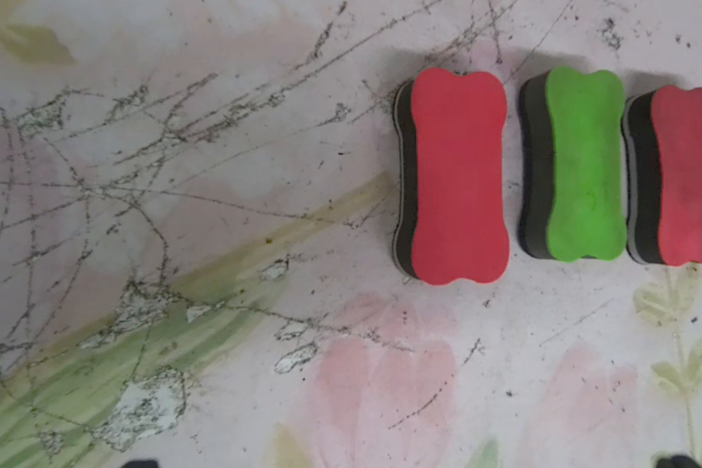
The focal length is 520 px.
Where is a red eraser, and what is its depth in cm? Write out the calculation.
Position in the image: (450, 111)
Opposite edges: (402, 176), (502, 176)
Size in pixels = 502 - 402 = 100 px
Physical size ~ 3.6 cm
Distance from the camera = focal length * physical size / size in pixels = 520 * 3.6 / 100 = 18.7 cm
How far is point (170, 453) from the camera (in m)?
0.17
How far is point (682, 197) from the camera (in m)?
0.22
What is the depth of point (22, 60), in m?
0.16
